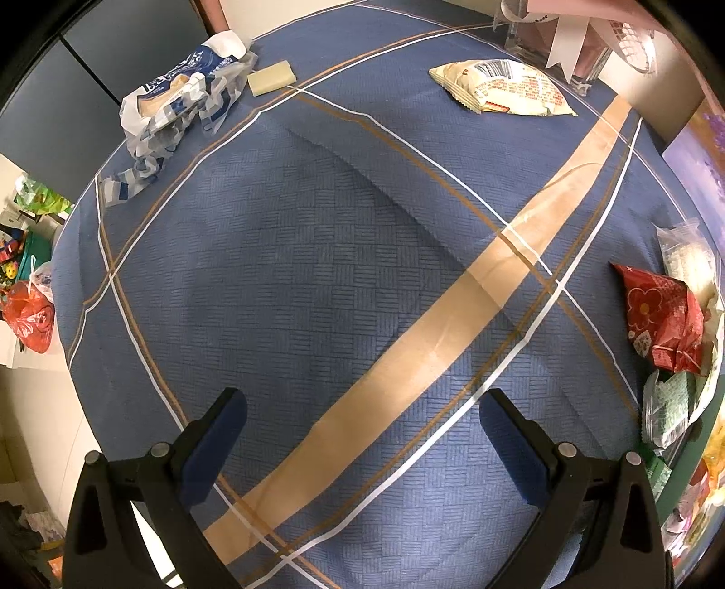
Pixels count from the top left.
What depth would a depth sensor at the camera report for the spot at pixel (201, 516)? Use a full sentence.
Seen from the camera, the spot at pixel (201, 516) lies at a depth of 0.11 meters.
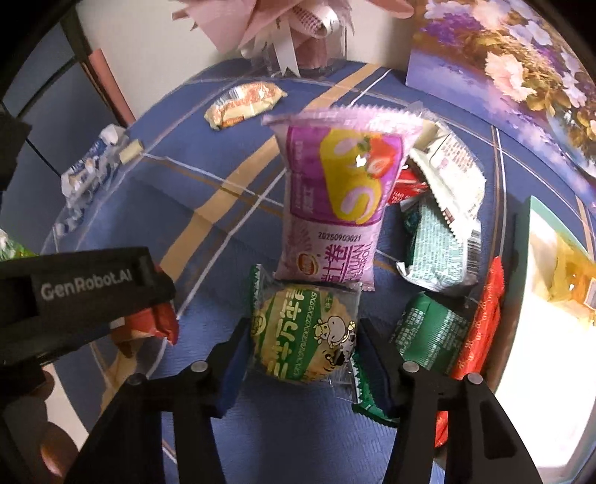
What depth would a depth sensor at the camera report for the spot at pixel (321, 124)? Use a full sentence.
Seen from the camera, the spot at pixel (321, 124) lies at a depth of 0.08 meters.
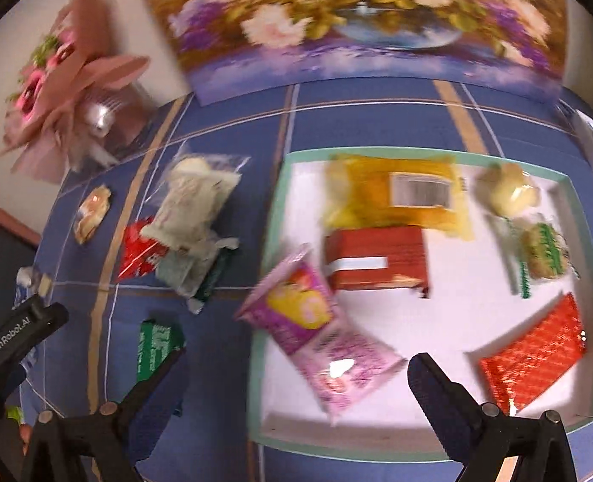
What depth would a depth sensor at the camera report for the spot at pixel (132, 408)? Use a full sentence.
Seen from the camera, the spot at pixel (132, 408) lies at a depth of 0.05 meters.
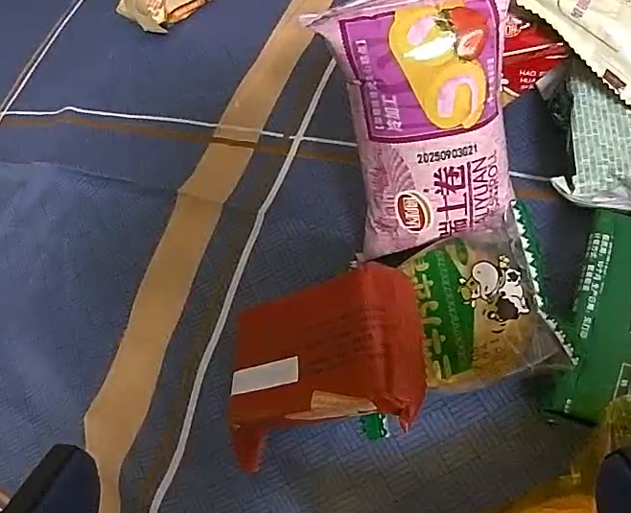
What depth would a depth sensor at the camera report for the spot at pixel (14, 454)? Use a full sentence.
Seen from the camera, the spot at pixel (14, 454) lies at a depth of 0.24 meters.
